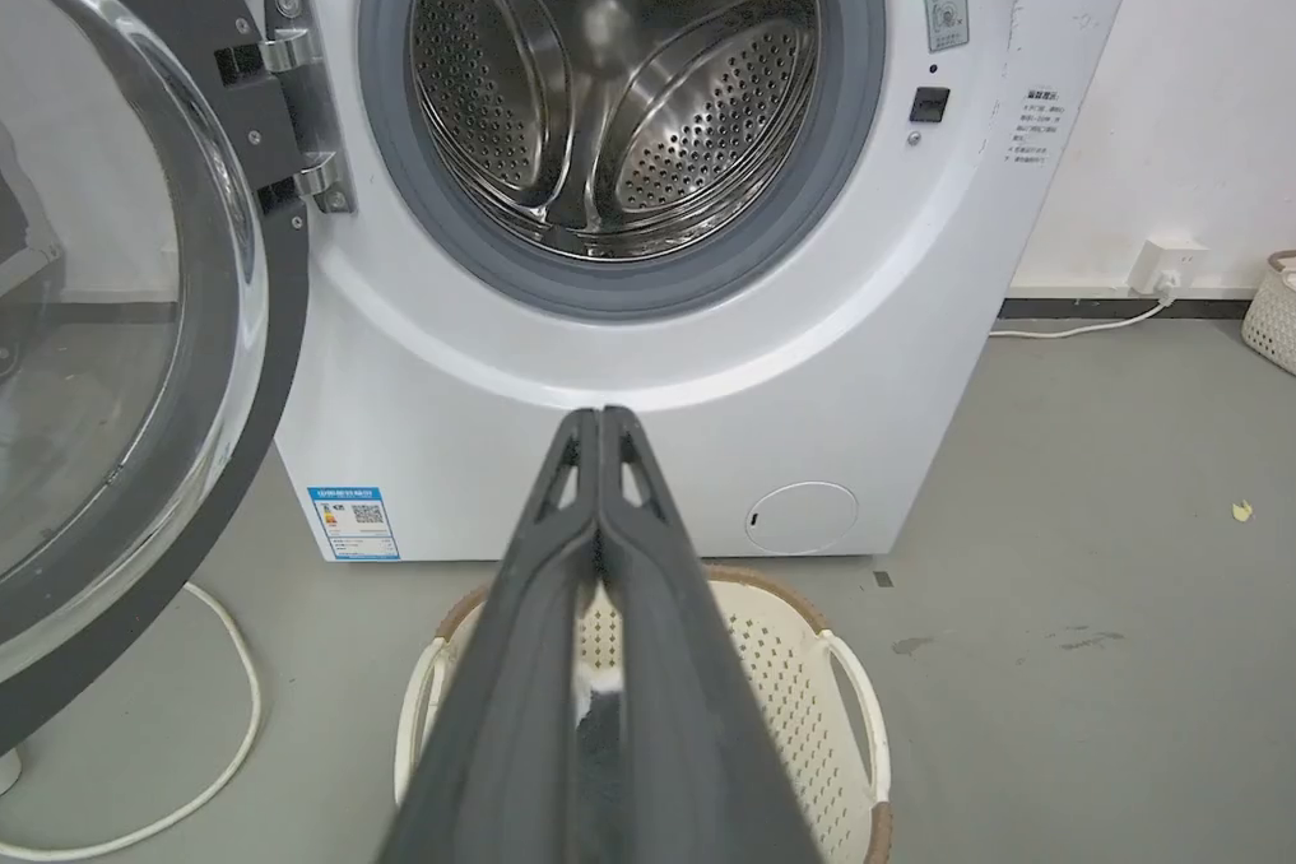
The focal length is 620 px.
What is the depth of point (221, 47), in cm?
32.1
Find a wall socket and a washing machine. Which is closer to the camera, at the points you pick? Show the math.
Wall socket: at (1174, 256), depth ≈ 101.6 cm
Washing machine: at (352, 203), depth ≈ 44.1 cm
Comparison: 44.1 < 101.6
Closer to the camera: washing machine
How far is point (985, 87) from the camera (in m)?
0.396
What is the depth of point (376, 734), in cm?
54.4
